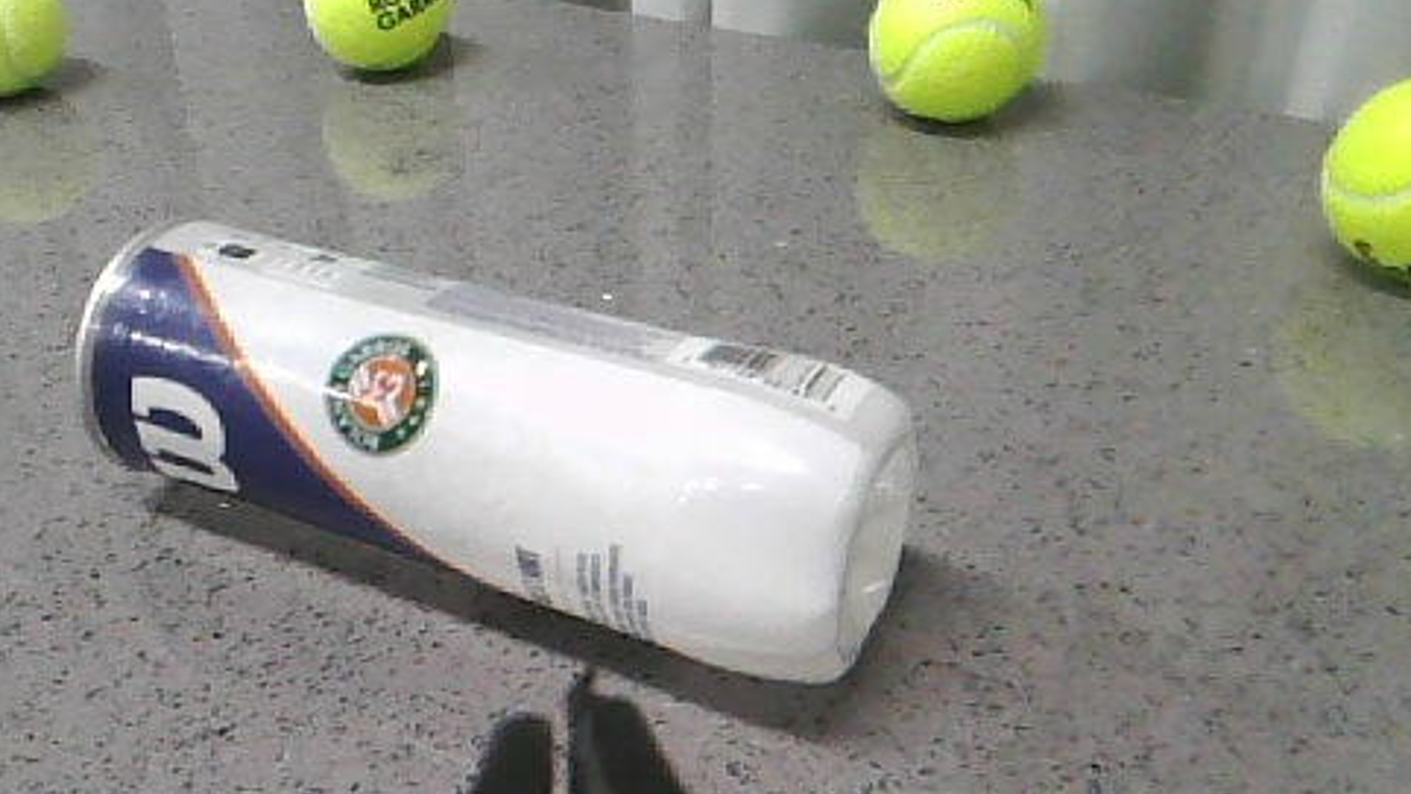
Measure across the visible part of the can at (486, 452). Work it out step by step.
Real size ≈ 6.6 cm
Edges: (452, 567), (532, 301)
Size in the image = √((532 - 452)² + (567 - 301)²) = 278 px
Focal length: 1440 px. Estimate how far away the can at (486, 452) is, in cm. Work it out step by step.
Distance from the camera = focal length · real size / size in the image = 1440 · 6.6 / 278 = 34.2 cm
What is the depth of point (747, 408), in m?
0.309
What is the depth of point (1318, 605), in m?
0.360
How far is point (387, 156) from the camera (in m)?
0.608
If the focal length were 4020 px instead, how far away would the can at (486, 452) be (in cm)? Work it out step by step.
Distance from the camera = focal length · real size / size in the image = 4020 · 6.6 / 278 = 95.4 cm
